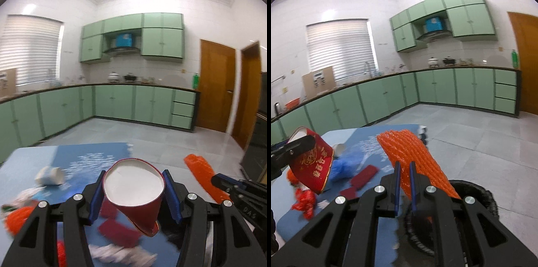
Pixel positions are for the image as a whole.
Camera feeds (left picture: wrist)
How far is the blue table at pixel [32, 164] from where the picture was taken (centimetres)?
36.0 cm, roughly.
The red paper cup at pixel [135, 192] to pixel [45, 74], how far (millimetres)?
It comes to 2599 mm.
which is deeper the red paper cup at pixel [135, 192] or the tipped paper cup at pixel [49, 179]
The tipped paper cup, by depth.
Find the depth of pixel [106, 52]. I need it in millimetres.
2255 mm or so.
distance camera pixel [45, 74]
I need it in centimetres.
174.1 cm or so.
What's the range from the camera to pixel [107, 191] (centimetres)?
Roughly 9.0 cm from the viewpoint.
